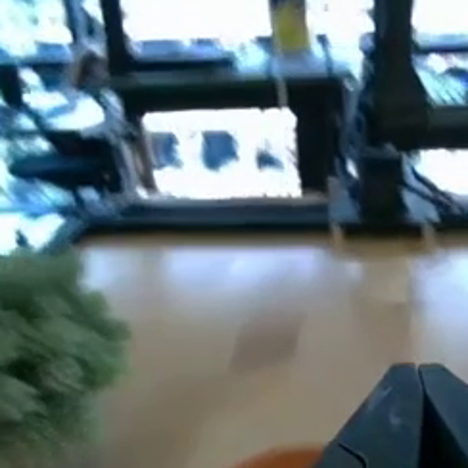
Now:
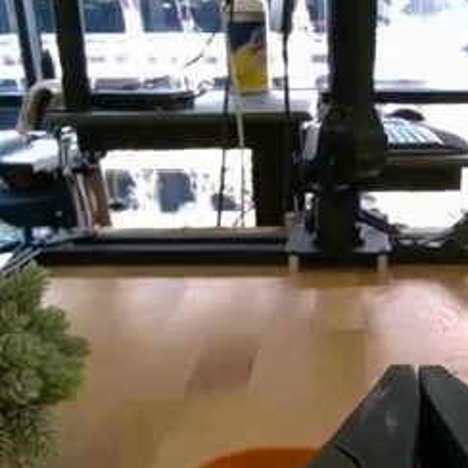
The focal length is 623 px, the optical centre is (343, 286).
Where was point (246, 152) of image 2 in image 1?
[288, 113]
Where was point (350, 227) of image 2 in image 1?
[394, 195]
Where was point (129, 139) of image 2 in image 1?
[173, 102]
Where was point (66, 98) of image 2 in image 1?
[110, 63]
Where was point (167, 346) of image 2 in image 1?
[210, 320]
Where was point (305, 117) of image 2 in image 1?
[348, 78]
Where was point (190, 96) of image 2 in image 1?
[233, 60]
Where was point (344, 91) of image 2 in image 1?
[388, 52]
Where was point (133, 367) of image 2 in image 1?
[176, 343]
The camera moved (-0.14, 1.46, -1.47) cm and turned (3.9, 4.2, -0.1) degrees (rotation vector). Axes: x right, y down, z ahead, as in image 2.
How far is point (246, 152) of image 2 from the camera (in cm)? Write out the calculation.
In image 1: (288, 113)
Lens distortion: small
Without the rotation = (288, 113) rotated by (-3.9, -4.2, 0.1) degrees = (243, 156)
Disparity in y = 156 - 152 = 4 px, too small to triangulate
Depth ≈ 110.9 cm
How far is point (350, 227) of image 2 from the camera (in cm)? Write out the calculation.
In image 1: (394, 195)
Lens distortion: small
Without the rotation = (394, 195) rotated by (-3.9, -4.2, 0.1) degrees = (348, 238)
Disparity in y = 238 - 227 = 11 px
Pixels from centre = 238 - 286 = -48 px
Depth = (focal length × move down - pixels from centre × move ahead) / disparity = (623 × 1.46 - (-48) × (-1.47)) / 11 = (909.58 - 70.56) / 11 = 839.02 / 11 = 76.3 cm
